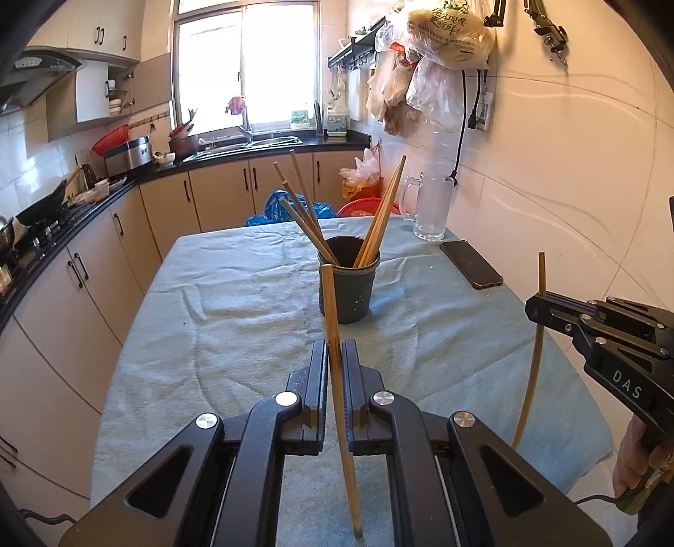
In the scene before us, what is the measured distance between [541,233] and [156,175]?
1.76 metres

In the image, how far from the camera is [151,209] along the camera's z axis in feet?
4.17

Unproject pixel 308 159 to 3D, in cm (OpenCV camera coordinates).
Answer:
(-14.9, -69.3, 137.0)

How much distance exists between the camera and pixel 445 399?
269 mm

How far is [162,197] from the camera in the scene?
4.115 ft

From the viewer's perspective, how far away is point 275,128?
171.2cm

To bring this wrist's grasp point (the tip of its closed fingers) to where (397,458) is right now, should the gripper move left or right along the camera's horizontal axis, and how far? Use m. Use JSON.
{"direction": "right", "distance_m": 0.016}

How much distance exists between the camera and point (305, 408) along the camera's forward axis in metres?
0.08

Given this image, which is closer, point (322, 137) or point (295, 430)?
point (295, 430)

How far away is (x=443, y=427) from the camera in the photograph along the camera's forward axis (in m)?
0.07

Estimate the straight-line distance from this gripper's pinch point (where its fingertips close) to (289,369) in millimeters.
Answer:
200

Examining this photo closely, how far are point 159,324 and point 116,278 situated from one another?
1.00 metres

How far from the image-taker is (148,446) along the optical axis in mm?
192

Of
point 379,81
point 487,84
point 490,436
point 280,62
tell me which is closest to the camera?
point 490,436

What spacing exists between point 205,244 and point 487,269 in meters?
0.63

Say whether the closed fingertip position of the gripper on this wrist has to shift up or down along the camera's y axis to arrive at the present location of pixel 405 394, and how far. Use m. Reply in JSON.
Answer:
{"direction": "down", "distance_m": 0.101}

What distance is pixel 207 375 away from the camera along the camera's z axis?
0.29 metres

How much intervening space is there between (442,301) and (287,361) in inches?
10.61

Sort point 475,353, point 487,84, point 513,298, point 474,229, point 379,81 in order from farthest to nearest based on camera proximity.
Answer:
point 379,81, point 474,229, point 487,84, point 513,298, point 475,353

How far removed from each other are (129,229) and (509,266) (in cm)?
170.0

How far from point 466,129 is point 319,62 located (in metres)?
1.50

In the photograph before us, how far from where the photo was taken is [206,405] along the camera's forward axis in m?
0.25

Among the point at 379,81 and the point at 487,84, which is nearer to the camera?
the point at 487,84

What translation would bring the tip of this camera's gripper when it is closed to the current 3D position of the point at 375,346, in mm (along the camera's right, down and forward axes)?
(54, 55, 209)

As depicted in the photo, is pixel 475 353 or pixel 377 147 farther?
pixel 377 147

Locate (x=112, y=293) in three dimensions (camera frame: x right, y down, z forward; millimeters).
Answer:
(-1063, 65, 898)

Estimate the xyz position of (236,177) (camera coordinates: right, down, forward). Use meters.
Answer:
(-0.565, -0.587, 1.324)
